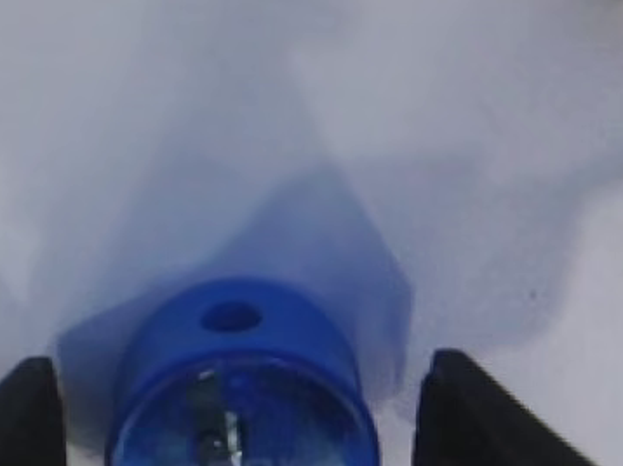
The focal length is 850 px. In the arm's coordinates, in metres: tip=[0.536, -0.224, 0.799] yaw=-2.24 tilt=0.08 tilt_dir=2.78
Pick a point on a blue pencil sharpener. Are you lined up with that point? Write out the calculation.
Blue pencil sharpener: at (242, 433)
Spot straight below the gripper: (236, 378)
Gap right in the picture ~ 0.000 m
Gap up in the picture ~ 0.004 m
Picture right, in the arm's axes = (cos(yaw), sin(yaw)) = (cos(-2.24), sin(-2.24)) = (-0.620, -0.784)
Picture up, in the arm's axes = (-sin(yaw), cos(yaw)) = (0.784, -0.620)
Move = gap right * picture right + gap up * picture up = 0.000 * (-0.620, -0.784) + 0.004 * (0.784, -0.620) = (0.003, -0.002) m
New position = tip + move = (0.536, -0.224) + (0.003, -0.002) = (0.539, -0.226) m
Distance to move = sqrt(0.003**2 + (-0.002)**2) = 0.004 m
Lined up (within 0.02 m)? 0.004 < 0.02, so yes
